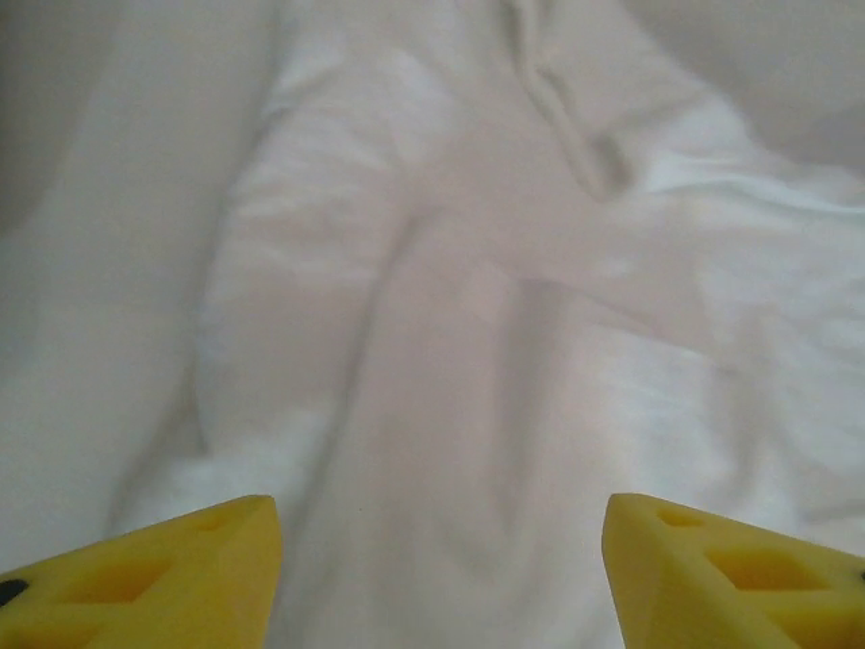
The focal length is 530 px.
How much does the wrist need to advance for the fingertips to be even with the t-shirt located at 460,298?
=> The t-shirt located at 460,298 is 0.106 meters ahead.
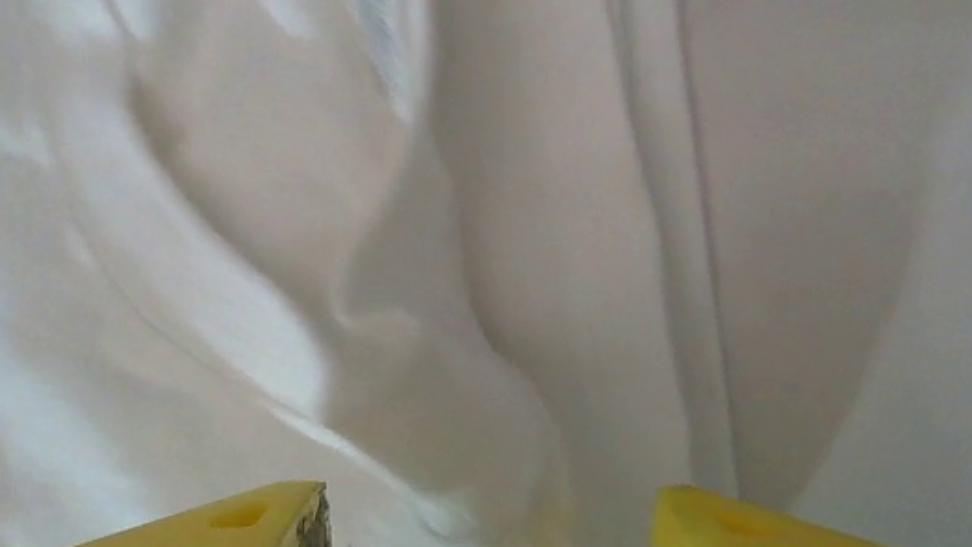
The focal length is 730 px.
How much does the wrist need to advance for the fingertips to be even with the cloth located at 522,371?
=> The cloth located at 522,371 is 0.044 meters ahead.
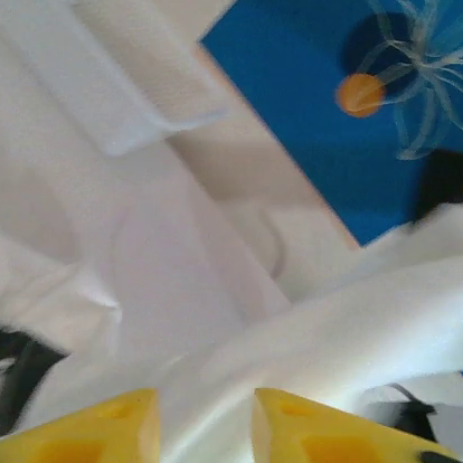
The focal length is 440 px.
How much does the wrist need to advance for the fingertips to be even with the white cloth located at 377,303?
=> The white cloth located at 377,303 is 0.031 meters ahead.
